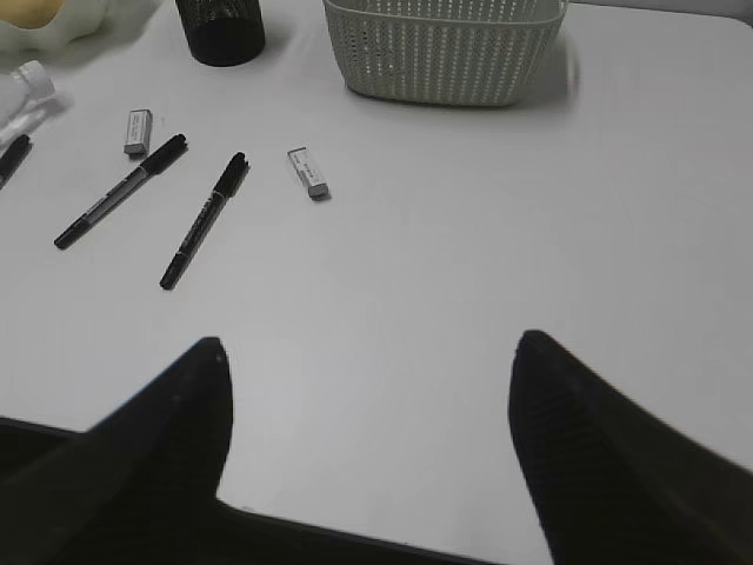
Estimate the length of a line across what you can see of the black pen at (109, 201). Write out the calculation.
Real size ≈ 13.3 cm
Edges: (56, 246), (185, 139)
Size in the image = √((185 - 56)² + (246 - 139)²) = 168 px
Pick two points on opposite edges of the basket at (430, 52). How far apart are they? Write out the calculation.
Real size ≈ 18.1 cm
Edges: (334, 52), (546, 52)
Size in the image = 546 - 334 = 212 px
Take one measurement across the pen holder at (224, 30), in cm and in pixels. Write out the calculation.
Real size ≈ 7.4 cm
Edges: (186, 33), (264, 33)
Size in the image = 264 - 186 = 78 px
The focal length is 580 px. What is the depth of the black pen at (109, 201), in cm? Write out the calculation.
Distance = focal length · real size / size in the image = 580 · 13.3 / 168 = 45.9 cm
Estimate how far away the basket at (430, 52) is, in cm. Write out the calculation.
Distance = focal length · real size / size in the image = 580 · 18.1 / 212 = 49.5 cm
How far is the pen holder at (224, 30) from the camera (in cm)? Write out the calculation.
Distance = focal length · real size / size in the image = 580 · 7.4 / 78 = 55.0 cm
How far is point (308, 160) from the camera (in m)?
0.476
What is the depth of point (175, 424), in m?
0.091
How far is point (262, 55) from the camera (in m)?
0.585
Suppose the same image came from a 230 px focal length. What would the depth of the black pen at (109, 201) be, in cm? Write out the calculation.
Distance = focal length · real size / size in the image = 230 · 13.3 / 168 = 18.2 cm
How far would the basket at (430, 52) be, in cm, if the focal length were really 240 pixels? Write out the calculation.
Distance = focal length · real size / size in the image = 240 · 18.1 / 212 = 20.5 cm
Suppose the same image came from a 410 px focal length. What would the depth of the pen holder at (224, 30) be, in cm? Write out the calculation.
Distance = focal length · real size / size in the image = 410 · 7.4 / 78 = 38.9 cm
